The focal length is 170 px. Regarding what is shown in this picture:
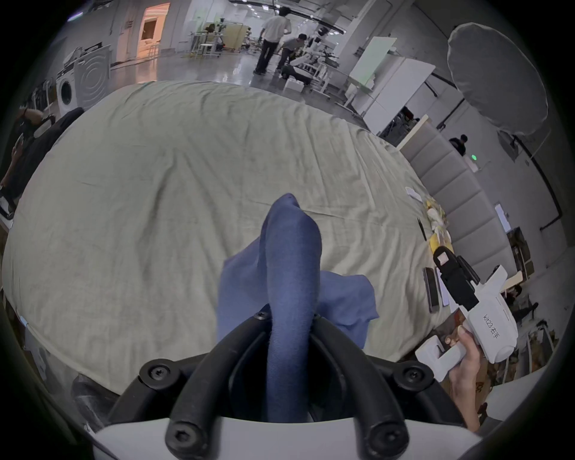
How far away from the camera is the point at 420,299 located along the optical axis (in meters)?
0.42

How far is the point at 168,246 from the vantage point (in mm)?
233

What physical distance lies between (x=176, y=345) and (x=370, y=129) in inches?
136.44

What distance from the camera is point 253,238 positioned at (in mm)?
302

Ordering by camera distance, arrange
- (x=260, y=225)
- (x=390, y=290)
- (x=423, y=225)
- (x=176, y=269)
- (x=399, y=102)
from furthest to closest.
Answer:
(x=399, y=102) → (x=423, y=225) → (x=390, y=290) → (x=260, y=225) → (x=176, y=269)

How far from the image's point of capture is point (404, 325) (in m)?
0.34

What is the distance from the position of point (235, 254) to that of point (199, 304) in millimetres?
100

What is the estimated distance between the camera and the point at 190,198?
28.7cm

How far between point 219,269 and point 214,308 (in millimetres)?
62

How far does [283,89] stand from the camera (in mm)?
2373

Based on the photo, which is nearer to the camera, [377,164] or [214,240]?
[214,240]

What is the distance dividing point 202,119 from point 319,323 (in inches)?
23.12

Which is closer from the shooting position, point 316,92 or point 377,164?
point 377,164

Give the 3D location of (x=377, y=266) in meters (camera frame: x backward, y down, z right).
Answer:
(-0.397, 0.091, 0.231)

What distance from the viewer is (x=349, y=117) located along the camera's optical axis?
2854 millimetres

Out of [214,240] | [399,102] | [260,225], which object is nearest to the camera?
[214,240]

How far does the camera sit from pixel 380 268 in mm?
398

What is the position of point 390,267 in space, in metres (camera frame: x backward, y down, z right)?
(-0.418, 0.103, 0.287)

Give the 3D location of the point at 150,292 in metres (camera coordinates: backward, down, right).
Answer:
(-0.190, 0.093, -0.206)

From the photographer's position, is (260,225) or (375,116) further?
(375,116)

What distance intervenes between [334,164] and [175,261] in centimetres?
53.7

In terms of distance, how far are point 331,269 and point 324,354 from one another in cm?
28.7

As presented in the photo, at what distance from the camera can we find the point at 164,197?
0.27 metres
